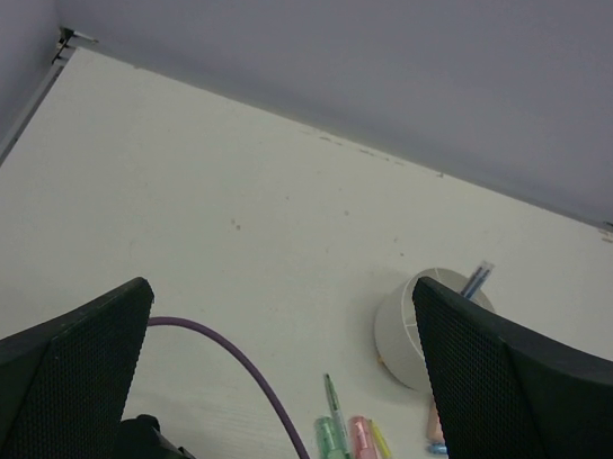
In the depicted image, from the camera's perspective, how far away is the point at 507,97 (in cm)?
72.9

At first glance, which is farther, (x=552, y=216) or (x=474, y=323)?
(x=552, y=216)

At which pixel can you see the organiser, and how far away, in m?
(398, 335), 0.524 m

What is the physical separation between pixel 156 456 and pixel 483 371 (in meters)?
0.252

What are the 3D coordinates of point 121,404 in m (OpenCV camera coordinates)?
(-0.054, 0.051, 0.125)

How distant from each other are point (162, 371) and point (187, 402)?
1.72 inches

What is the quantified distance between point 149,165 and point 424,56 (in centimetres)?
44.7

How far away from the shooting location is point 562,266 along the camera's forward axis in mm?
820

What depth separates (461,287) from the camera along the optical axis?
0.593 metres

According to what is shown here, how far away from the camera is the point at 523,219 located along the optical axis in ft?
2.787

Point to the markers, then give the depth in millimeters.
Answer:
[337,453], 501 millimeters

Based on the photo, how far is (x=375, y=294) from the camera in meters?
0.640

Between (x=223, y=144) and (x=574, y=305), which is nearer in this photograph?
(x=223, y=144)

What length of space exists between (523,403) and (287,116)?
742 mm

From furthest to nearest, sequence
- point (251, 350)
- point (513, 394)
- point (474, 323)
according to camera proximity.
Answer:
point (251, 350), point (474, 323), point (513, 394)

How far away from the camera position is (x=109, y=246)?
1.760ft

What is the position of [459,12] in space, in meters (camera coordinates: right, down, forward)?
(0.216, -0.307, 0.624)

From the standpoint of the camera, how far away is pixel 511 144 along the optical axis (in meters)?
0.811

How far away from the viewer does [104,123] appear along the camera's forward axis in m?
0.627
